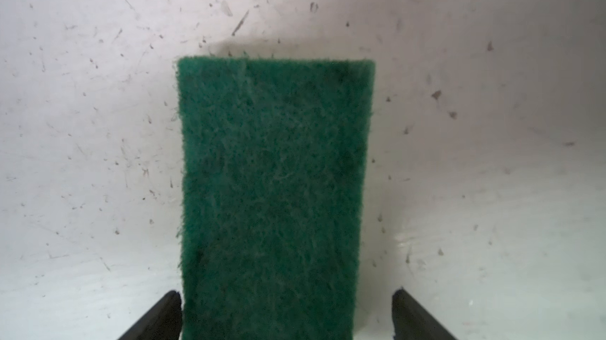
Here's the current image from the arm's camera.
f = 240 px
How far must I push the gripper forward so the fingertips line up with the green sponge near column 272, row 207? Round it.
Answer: Approximately 1 centimetre.
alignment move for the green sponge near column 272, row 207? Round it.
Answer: 0 centimetres left, 4 centimetres up.
